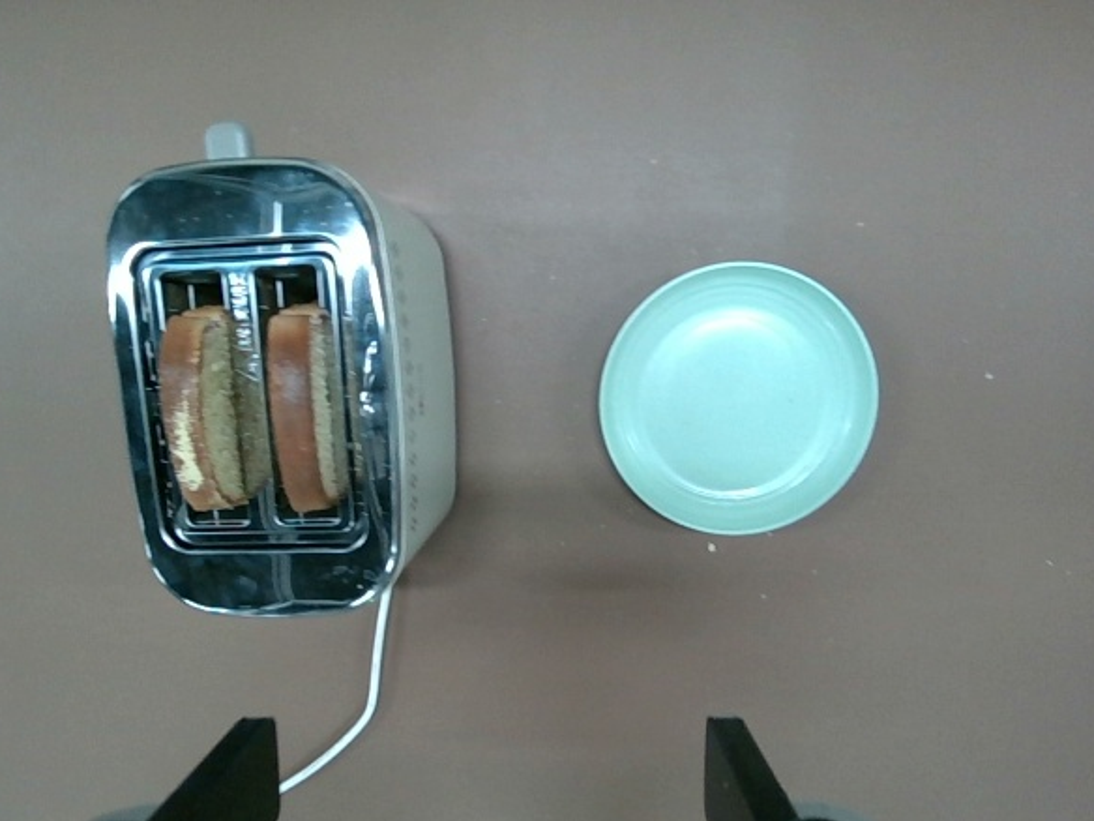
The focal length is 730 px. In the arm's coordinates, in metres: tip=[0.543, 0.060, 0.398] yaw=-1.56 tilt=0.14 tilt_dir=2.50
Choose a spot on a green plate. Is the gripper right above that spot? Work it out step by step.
Green plate: at (740, 383)
Going straight down, the gripper lands at: (573, 431)
Error right in the picture ≈ 0.125 m
Error up in the picture ≈ 0.038 m
Picture right, in the arm's axes = (cos(yaw), sin(yaw)) = (cos(-1.56), sin(-1.56)) = (0.011, -1.000)
Picture up, in the arm's axes = (-sin(yaw), cos(yaw)) = (1.000, 0.011)
Move = error right × picture right + error up × picture up = 0.125 × (0.011, -1.000) + 0.038 × (1.000, 0.011) = (0.039, -0.125) m
Goal = tip + move = (0.543, 0.060) + (0.039, -0.125) = (0.582, -0.065) m
Length of the move = √(0.039² + (-0.125)²) = 0.131 m
Lined up (within 0.02 m)? 0.131 ≥ 0.02, so no
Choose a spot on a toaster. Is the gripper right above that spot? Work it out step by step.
Toaster: at (244, 233)
Going straight down, the gripper lands at: (573, 431)
Error right in the picture ≈ -0.161 m
Error up in the picture ≈ 0.135 m
Picture right, in the arm's axes = (cos(yaw), sin(yaw)) = (cos(-1.56), sin(-1.56)) = (0.011, -1.000)
Picture up, in the arm's axes = (-sin(yaw), cos(yaw)) = (1.000, 0.011)
Move = error right × picture right + error up × picture up = -0.161 × (0.011, -1.000) + 0.135 × (1.000, 0.011) = (0.133, 0.162) m
Goal = tip + move = (0.543, 0.060) + (0.133, 0.162) = (0.676, 0.222) m
Length of the move = √(0.133² + 0.162²) = 0.210 m
Lined up (within 0.02 m)? 0.210 ≥ 0.02, so no
